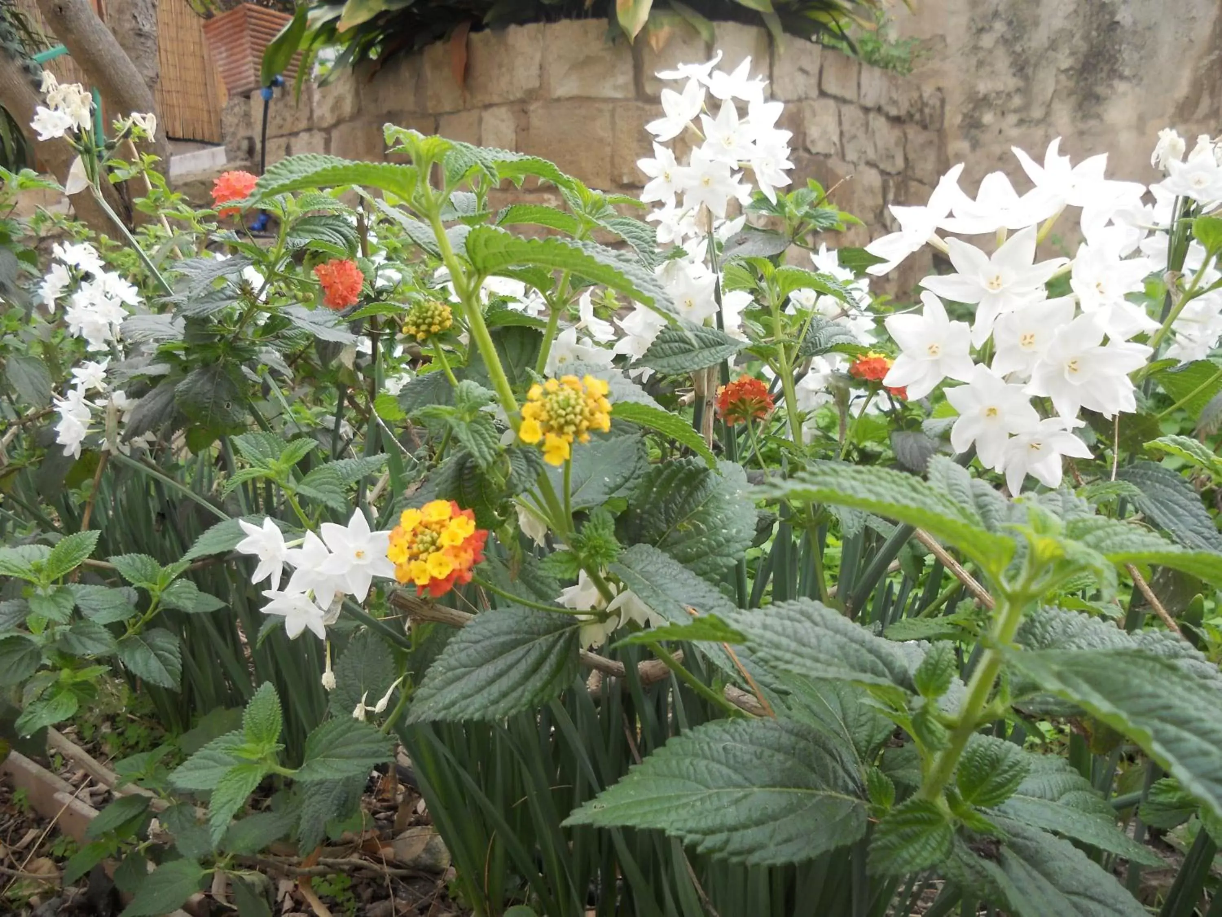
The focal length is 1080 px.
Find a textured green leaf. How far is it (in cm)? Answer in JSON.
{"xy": [741, 792], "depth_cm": 27.5}
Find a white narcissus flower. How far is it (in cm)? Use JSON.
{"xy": [994, 279], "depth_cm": 30.0}
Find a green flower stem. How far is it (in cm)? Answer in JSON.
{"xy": [976, 693], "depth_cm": 26.2}
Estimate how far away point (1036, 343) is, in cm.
29.4
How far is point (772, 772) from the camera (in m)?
0.28
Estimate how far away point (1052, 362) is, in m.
0.29
